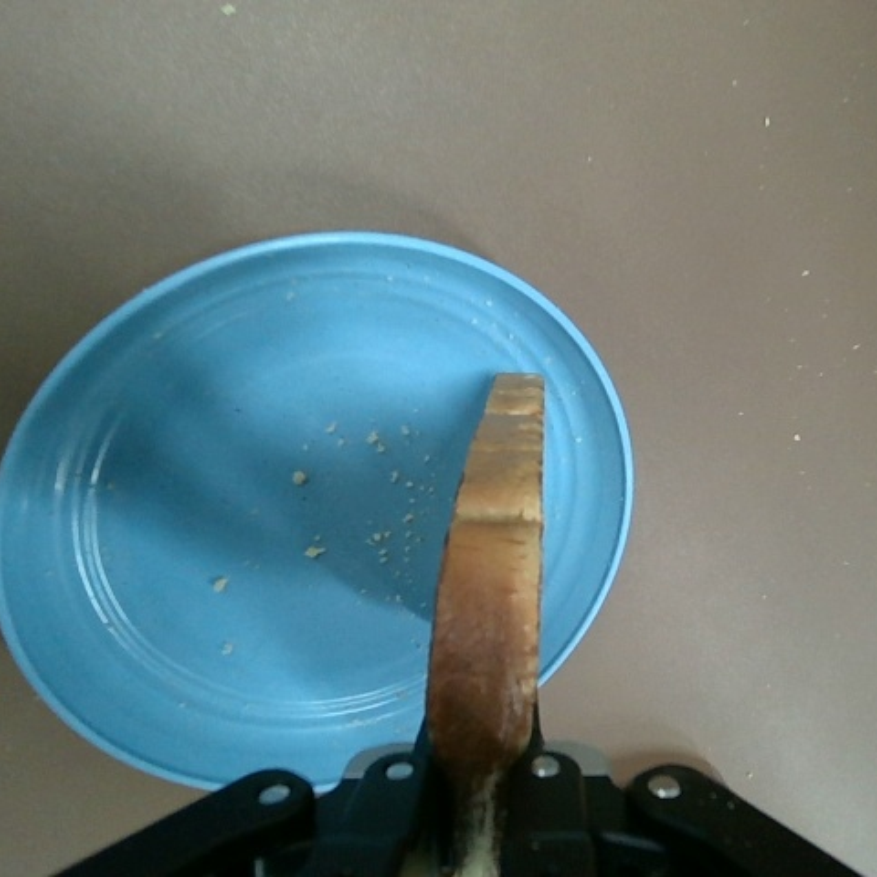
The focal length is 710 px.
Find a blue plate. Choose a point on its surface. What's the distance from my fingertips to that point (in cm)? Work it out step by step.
Where the fingertips would meet: at (485, 714), depth ≈ 16.4 cm
Blue plate: at (229, 475), depth ≈ 21.9 cm
Ahead = object depth - fingertip depth = 21.9 - 16.4 = 5.5 cm
Right of the fingertips ≈ -8.3 cm
Down from the fingertips ≈ -5.3 cm
Total distance = sqrt(ahead^2 + right^2 + down^2) = sqrt(5.5^2 + (-8.3)^2 + (-5.3)^2) = 11.3 cm
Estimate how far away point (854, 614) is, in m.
0.395
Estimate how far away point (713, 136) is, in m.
0.252
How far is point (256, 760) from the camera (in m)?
0.247
